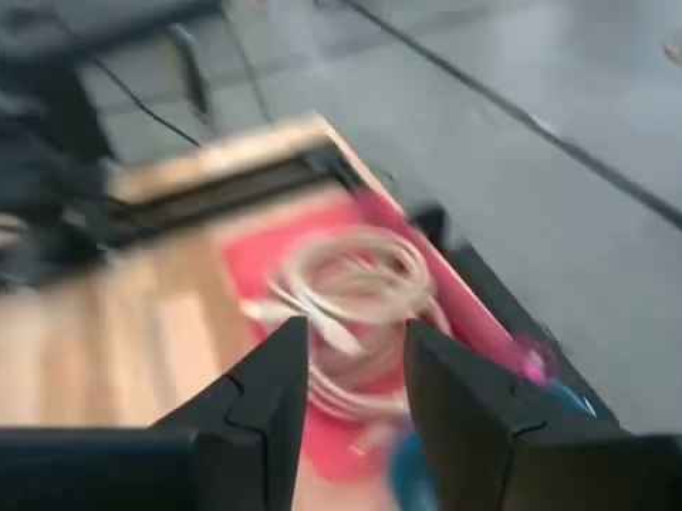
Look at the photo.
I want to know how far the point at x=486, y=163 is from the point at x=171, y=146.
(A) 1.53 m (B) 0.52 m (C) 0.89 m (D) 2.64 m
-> (A)
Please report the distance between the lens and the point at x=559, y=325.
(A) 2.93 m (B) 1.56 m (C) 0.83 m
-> (B)
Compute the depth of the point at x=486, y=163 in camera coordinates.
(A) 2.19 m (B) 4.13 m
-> (A)
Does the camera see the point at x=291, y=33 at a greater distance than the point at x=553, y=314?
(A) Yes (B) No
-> (A)
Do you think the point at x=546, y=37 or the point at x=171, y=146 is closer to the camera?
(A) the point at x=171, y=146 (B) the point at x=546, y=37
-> (A)
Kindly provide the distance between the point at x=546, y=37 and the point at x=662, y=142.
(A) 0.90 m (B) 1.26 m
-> (B)
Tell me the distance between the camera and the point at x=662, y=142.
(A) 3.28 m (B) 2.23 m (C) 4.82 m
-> (B)
